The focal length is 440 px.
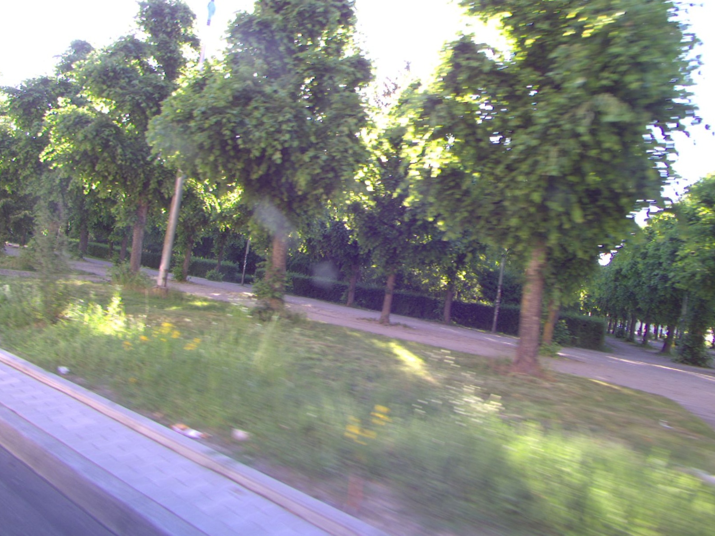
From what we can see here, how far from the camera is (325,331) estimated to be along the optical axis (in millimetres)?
11227

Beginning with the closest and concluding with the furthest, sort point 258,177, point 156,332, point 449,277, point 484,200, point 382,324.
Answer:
1. point 156,332
2. point 484,200
3. point 258,177
4. point 382,324
5. point 449,277

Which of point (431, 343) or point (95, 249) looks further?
point (95, 249)

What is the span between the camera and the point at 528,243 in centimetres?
779

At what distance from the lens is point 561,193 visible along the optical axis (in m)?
7.15

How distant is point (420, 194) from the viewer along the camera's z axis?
9605 mm

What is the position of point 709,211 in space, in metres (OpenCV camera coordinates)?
(14.30, -2.22, 17.37)

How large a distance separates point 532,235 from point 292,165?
558 cm

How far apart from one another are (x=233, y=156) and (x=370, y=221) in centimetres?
806

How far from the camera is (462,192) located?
29.5ft

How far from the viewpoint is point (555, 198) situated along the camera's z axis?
744 cm

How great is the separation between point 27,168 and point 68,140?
6.30m

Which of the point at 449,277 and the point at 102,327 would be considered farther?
the point at 449,277

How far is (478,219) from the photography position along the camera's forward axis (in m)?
8.95

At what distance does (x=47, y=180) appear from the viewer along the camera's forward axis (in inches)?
732

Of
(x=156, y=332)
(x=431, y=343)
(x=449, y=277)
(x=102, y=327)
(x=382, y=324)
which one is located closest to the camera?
(x=102, y=327)

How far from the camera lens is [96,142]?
13.6m

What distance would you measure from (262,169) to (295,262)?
2941 centimetres

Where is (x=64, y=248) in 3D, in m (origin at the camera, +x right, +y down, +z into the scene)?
(-4.08, -0.26, 6.34)

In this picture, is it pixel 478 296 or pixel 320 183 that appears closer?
pixel 320 183

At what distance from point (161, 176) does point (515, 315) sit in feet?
66.6

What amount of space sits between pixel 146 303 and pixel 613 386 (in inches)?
474

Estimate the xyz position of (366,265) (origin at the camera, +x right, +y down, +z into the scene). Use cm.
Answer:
(58, -13, 2770)
